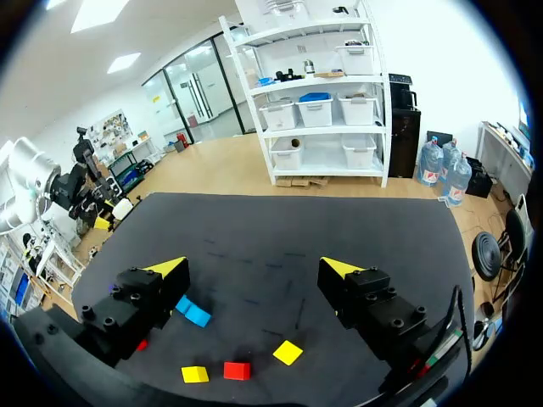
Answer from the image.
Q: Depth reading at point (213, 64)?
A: 2.76 m
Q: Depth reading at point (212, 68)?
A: 2.81 m
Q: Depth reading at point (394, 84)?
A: 0.96 m
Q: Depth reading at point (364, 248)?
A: 0.30 m
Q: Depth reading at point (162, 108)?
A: 3.82 m
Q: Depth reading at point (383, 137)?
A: 1.22 m
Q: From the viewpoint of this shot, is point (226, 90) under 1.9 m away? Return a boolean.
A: False
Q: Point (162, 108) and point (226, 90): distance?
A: 2.09 m
